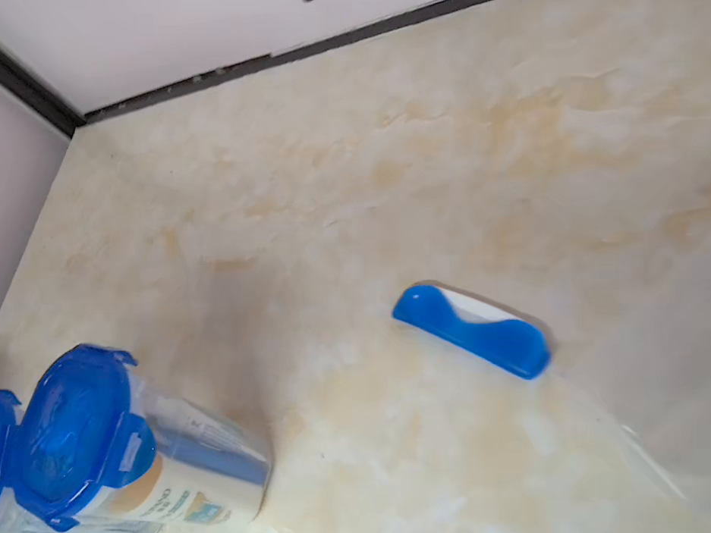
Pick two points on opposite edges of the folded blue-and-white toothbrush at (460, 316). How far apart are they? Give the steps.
Physical size ≈ 9.9 cm
Opposite edges: (404, 290), (551, 359)
Apparent size = √((551 - 404)² + (359 - 290)²) = 162 px
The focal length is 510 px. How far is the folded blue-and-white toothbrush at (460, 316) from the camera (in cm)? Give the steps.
Distance = focal length × physical size / apparent size = 510 × 9.9 / 162 = 31.2 cm
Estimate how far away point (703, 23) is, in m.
0.311
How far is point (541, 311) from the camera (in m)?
0.302
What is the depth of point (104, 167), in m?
0.664
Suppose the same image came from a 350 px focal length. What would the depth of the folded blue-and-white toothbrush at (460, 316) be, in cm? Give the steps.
Distance = focal length × physical size / apparent size = 350 × 9.9 / 162 = 21.4 cm
